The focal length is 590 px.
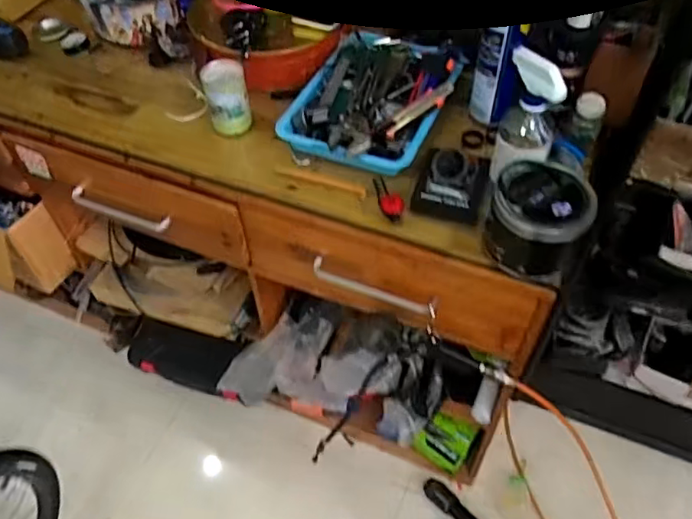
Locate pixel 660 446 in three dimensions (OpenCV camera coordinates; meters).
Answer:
(0.714, 0.424, 1.335)

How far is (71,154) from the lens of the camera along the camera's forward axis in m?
1.062

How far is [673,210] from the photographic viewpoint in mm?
1051

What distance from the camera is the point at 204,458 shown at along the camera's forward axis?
1433 mm

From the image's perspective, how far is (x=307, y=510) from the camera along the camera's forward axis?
139.3 centimetres

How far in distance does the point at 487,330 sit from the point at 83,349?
1195 mm

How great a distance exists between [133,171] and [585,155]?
0.730m

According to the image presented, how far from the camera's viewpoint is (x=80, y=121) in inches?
41.67

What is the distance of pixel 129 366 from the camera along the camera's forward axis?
1537 mm

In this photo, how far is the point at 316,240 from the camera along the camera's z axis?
3.050 ft

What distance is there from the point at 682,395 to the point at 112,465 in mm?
1318

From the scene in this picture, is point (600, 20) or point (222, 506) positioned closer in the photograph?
point (600, 20)

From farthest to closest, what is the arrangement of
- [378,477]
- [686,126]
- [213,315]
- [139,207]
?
[378,477]
[213,315]
[139,207]
[686,126]

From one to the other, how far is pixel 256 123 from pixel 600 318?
77.1 centimetres

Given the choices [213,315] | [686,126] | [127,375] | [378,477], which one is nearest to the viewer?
[686,126]

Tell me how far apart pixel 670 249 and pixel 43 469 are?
1219 mm

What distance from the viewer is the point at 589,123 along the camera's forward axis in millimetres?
892

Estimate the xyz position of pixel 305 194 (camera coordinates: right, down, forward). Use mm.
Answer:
(-64, -102, 921)

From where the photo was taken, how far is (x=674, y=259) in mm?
1028

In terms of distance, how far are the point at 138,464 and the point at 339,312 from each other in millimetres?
661

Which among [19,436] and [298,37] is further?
[19,436]

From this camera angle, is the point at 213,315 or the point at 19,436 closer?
the point at 213,315

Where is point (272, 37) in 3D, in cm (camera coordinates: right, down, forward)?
(-13.4, -40.3, 107.0)
